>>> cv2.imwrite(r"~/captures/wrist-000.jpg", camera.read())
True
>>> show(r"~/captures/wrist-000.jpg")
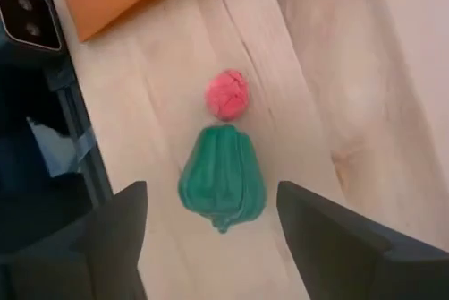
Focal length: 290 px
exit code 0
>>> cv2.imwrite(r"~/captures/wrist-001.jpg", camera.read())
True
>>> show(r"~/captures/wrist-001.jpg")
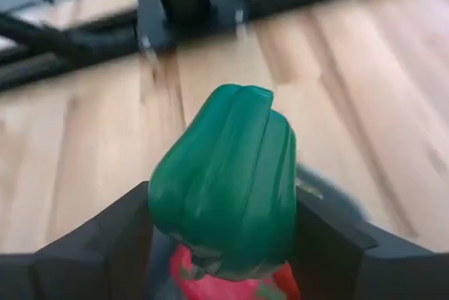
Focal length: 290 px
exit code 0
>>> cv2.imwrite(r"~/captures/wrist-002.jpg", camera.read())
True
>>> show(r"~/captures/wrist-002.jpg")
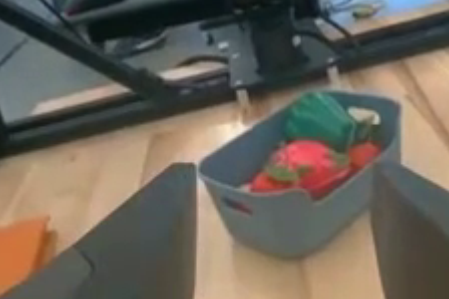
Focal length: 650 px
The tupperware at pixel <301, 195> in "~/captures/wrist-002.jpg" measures 6.4 inches across.
